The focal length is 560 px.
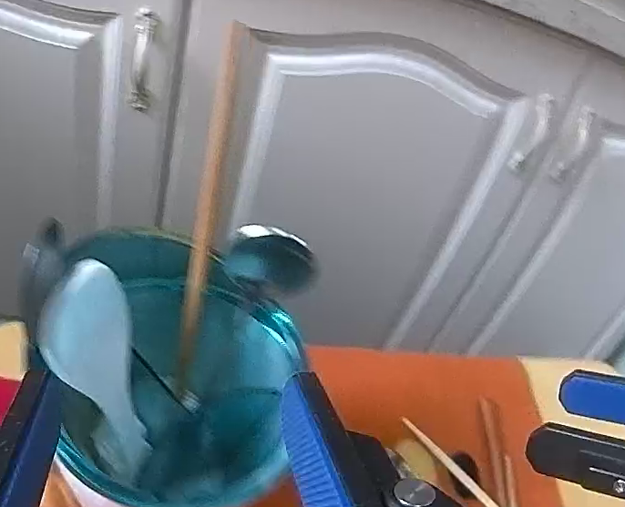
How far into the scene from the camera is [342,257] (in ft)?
2.417

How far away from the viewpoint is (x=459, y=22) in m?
0.527

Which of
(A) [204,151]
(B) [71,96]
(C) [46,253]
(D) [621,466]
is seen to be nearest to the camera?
(D) [621,466]

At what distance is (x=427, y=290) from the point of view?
80.7cm

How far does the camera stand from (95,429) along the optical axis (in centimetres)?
22.6

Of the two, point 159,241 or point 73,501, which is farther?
point 73,501

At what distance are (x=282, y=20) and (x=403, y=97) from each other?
156 millimetres

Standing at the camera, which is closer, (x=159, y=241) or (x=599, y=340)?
(x=159, y=241)

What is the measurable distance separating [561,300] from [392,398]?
1.975 ft

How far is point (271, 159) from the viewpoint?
0.616 metres

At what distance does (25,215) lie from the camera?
62.0 centimetres

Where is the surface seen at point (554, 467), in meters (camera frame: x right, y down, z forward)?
(0.089, 0.072, 0.175)

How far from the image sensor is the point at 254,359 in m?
0.264

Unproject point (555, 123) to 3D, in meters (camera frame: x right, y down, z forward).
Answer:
(0.302, -0.152, 0.627)

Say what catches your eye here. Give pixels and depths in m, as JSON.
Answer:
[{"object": "pale blue spoon", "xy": [98, 358], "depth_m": 0.226}]

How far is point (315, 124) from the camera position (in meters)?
0.592

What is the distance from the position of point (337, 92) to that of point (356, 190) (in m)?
0.133

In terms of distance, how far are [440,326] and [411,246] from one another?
19.8 centimetres
